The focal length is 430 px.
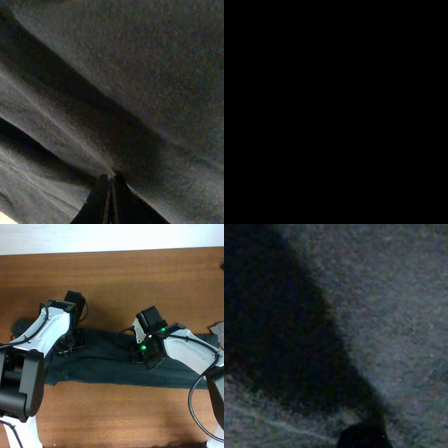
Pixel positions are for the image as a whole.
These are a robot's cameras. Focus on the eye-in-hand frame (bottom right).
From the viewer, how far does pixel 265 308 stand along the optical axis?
0.078 metres

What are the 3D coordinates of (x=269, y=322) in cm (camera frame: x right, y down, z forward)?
(-1.2, -0.3, 7.9)

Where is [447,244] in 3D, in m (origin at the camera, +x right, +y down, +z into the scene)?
(0.017, -0.014, 0.064)

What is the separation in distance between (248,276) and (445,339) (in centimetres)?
3.7

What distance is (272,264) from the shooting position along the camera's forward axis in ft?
0.243

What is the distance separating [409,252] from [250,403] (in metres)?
0.043

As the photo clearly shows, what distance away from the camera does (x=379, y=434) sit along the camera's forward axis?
0.090m

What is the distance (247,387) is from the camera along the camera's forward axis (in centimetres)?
8.4

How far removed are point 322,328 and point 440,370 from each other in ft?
0.080

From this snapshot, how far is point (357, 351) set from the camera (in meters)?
0.085

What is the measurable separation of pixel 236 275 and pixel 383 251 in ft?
0.084

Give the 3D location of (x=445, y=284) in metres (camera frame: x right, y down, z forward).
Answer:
(0.018, -0.008, 0.069)

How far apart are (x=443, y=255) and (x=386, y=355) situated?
26 mm

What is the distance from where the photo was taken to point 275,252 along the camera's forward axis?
0.239 ft

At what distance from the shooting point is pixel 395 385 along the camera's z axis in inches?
3.50

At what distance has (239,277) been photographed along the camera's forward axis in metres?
0.074

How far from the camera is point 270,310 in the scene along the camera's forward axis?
3.09 inches

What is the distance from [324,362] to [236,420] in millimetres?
22
